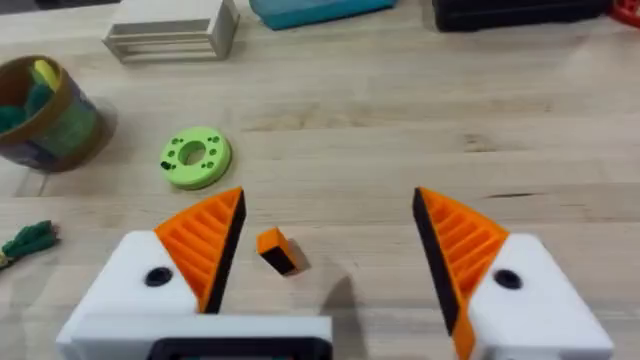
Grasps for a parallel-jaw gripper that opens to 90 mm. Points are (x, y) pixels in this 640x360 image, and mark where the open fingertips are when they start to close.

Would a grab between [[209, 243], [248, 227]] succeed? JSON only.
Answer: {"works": false, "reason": "misses"}

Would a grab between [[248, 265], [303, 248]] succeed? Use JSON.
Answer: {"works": true}

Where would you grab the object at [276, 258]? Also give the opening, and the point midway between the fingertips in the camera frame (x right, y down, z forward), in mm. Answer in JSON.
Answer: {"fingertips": [[253, 256], [293, 238]], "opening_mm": 42, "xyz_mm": [-50, 71, 357]}

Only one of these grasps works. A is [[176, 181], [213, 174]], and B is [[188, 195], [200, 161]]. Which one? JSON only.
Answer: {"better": "B", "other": "too_narrow"}

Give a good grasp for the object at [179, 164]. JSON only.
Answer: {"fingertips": [[182, 203], [200, 156]]}

